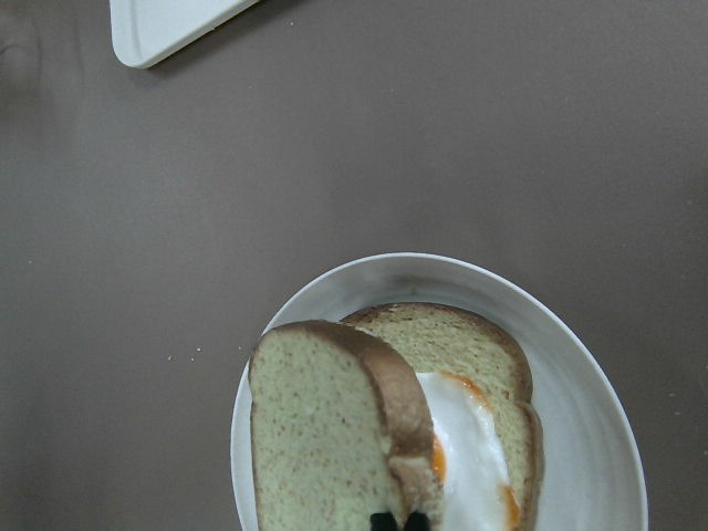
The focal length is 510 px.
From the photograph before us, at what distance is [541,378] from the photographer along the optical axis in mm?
226

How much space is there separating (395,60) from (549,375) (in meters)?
0.182

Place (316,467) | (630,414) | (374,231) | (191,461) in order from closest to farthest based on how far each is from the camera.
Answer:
(316,467) < (630,414) < (374,231) < (191,461)

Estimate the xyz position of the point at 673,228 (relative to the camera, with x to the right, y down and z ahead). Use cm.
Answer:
(13.1, -1.5, 21.0)

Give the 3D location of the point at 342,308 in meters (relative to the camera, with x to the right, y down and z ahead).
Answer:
(-0.007, 0.023, 0.267)

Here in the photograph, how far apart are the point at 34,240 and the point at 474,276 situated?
401 millimetres

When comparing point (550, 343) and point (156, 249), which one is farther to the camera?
point (156, 249)

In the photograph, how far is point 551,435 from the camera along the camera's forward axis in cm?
22.3

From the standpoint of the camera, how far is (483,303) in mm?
231

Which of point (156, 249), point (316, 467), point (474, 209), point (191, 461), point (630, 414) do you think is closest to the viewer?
point (316, 467)

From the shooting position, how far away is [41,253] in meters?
0.440

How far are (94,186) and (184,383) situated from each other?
18.3 centimetres

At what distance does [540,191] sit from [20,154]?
1.521 feet

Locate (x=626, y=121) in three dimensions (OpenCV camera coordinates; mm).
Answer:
(118, -62, 222)

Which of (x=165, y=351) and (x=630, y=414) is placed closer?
(x=630, y=414)

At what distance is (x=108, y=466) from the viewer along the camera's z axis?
0.375 metres

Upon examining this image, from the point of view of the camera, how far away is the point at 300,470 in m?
0.157

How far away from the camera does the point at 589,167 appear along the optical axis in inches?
8.98

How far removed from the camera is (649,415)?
21.0 centimetres

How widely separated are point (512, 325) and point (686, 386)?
0.070m

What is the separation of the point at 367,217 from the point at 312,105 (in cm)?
8.0

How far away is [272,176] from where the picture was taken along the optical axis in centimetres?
31.9
